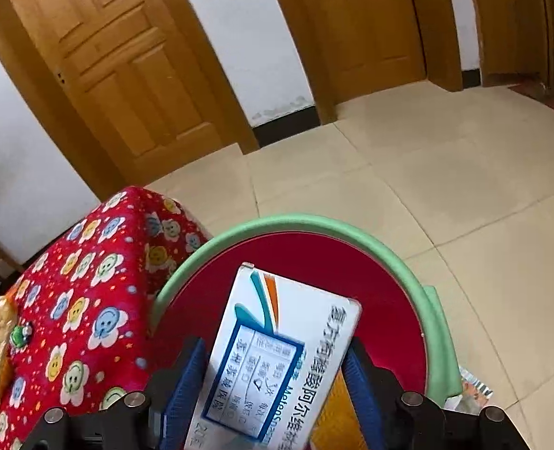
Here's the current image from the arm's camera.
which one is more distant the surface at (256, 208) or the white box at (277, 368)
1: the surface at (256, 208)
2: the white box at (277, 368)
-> 1
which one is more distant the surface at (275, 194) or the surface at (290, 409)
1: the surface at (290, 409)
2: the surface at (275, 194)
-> 2
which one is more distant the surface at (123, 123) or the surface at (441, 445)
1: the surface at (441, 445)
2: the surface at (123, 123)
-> 2
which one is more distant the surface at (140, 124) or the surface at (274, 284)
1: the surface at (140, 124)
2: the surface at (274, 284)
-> 1
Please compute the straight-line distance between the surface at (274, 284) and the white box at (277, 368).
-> 1.3 inches
